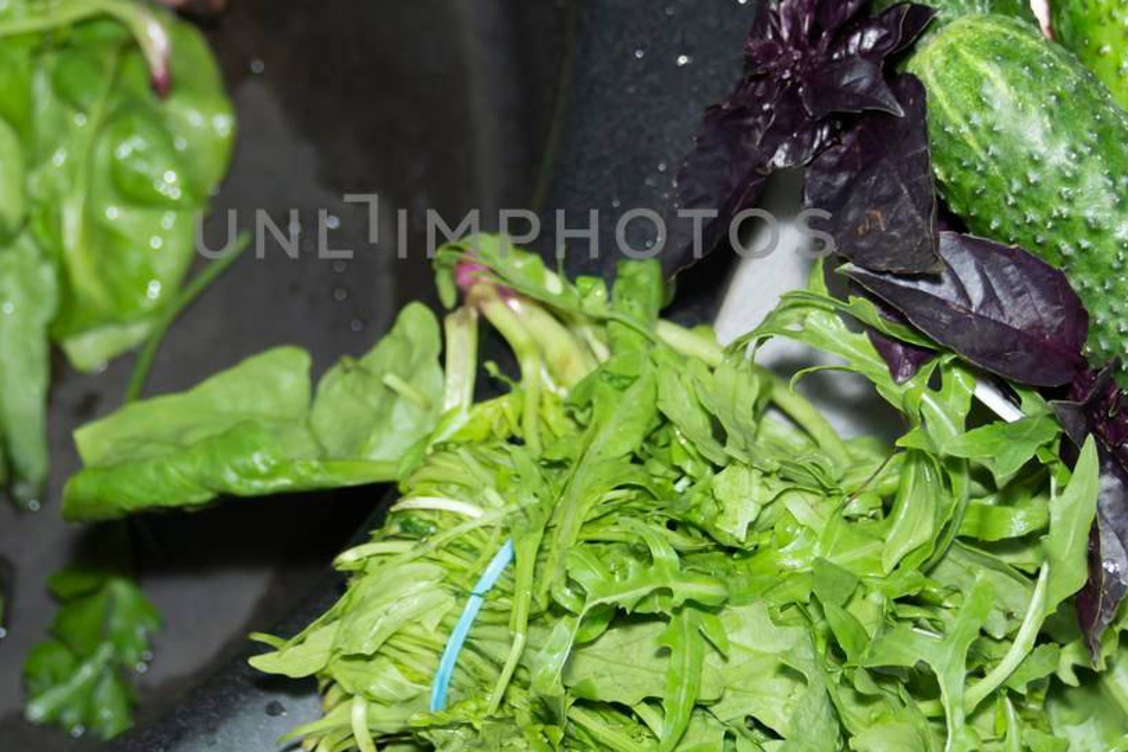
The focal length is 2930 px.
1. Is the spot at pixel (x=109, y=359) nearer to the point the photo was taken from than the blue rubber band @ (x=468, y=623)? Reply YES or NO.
NO
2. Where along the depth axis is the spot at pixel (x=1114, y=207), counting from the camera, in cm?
about 50 centimetres
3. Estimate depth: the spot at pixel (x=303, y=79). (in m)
about 0.72 metres
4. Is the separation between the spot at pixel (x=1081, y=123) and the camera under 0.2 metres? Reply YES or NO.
NO
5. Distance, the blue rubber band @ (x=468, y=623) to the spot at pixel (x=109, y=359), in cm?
about 22 centimetres
